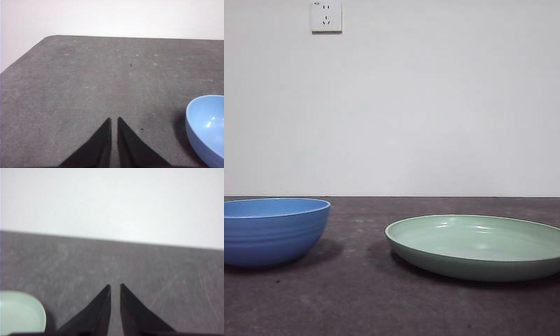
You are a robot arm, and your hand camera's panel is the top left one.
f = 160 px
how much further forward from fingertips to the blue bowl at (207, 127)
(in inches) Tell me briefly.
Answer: Roughly 5 inches ahead of the tips.
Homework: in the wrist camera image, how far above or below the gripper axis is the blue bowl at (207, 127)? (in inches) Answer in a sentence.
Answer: I'd say 4 inches down.
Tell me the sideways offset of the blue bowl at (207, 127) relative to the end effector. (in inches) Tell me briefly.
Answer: Looks like 6 inches right.
